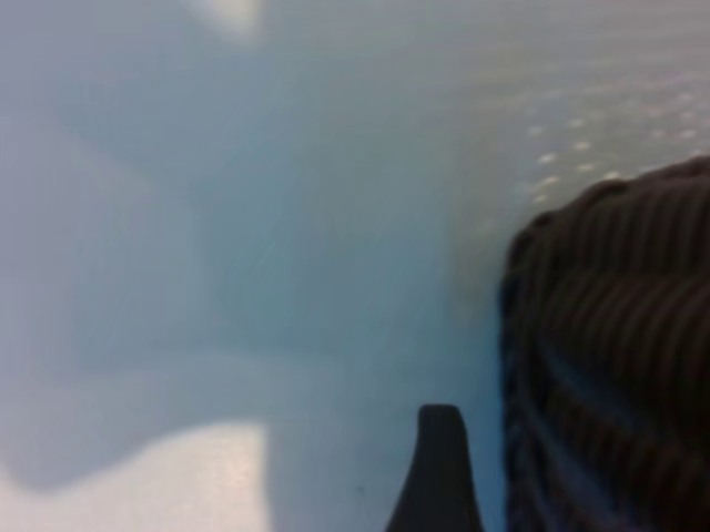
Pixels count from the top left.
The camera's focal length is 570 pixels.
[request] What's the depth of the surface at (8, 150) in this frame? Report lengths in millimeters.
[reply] 105 mm
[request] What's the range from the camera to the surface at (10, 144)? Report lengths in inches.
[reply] 4.1 in
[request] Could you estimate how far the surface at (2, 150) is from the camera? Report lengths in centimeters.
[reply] 10.4 cm
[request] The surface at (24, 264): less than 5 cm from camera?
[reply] no
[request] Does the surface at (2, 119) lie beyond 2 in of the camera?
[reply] yes
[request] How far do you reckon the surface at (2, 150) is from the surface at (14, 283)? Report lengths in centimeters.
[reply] 2.5 cm
